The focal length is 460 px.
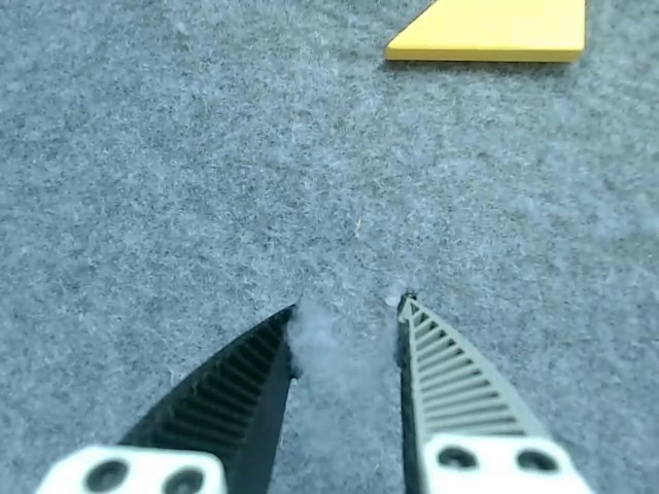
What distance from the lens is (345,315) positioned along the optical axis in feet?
0.55

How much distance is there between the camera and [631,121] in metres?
0.16

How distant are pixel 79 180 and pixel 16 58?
6.1 cm

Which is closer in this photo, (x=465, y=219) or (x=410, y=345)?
(x=410, y=345)

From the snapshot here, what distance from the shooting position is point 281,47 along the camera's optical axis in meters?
0.18

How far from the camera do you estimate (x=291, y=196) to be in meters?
0.17

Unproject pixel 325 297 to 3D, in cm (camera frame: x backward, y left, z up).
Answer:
(-16.9, 0.1, -1.8)

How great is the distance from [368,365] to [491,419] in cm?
7.9

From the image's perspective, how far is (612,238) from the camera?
6.32 inches

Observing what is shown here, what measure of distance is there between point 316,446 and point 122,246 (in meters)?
0.10

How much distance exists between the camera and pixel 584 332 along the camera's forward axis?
0.16 m

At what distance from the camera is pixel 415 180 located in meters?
0.17

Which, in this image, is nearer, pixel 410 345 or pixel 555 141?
pixel 410 345

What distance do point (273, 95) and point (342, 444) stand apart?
13.1 centimetres

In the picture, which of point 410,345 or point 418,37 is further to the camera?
point 418,37

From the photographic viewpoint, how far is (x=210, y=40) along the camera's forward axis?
184 mm

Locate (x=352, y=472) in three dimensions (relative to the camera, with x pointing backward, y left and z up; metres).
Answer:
(-0.161, -0.008, -0.078)
